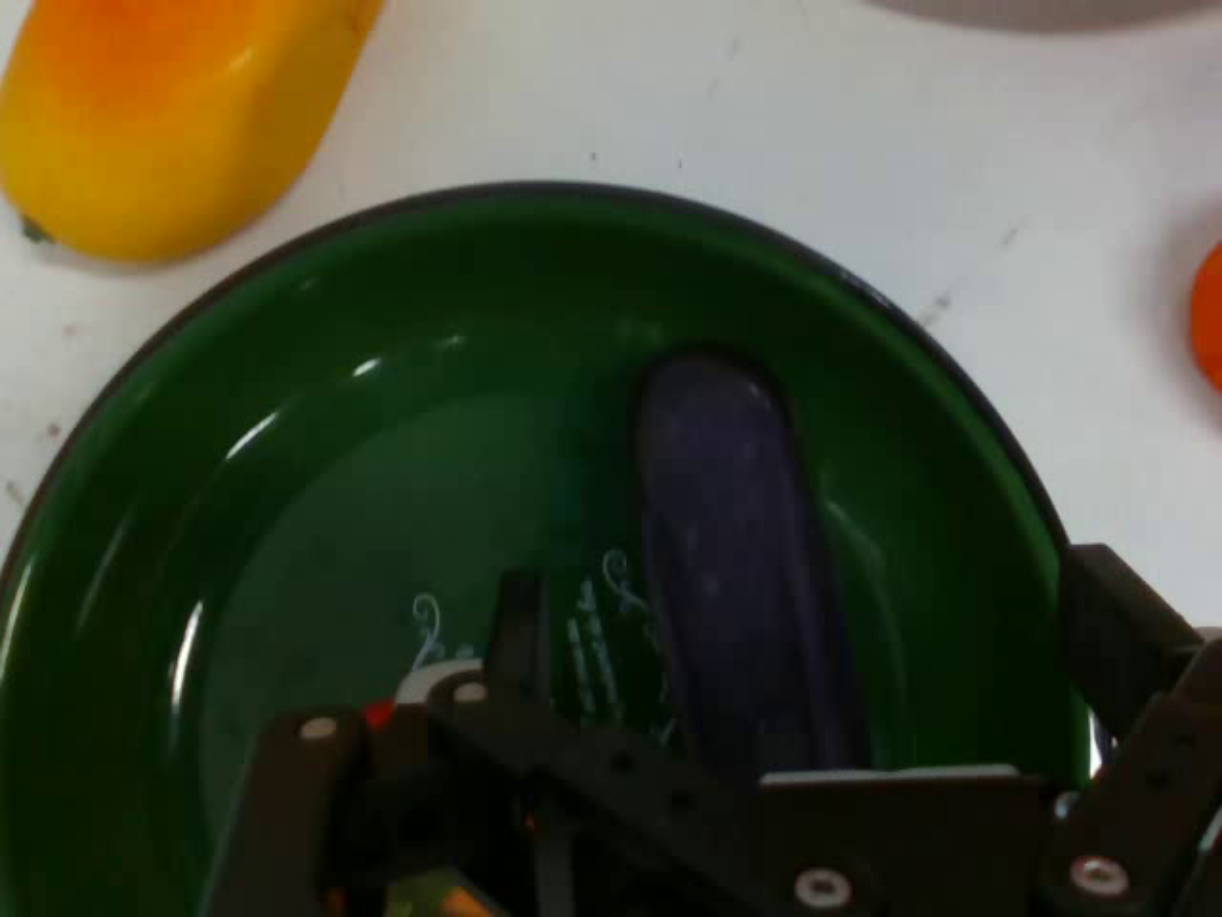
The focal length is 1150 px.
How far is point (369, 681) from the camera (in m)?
0.258
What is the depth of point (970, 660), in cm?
24.4
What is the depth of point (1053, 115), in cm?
27.8
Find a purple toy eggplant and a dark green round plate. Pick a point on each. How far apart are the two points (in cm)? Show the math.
Purple toy eggplant: pixel (745, 554), depth ≈ 21.4 cm
Dark green round plate: pixel (251, 497), depth ≈ 26.1 cm
Offset in the image plane ≈ 10.7 cm
Depth offset = 26.1 − 21.4 = 4.7 cm
Distance = √(offset in the image plane² + depth offset²) = √(10.7² + 4.7²) = 11.7 cm
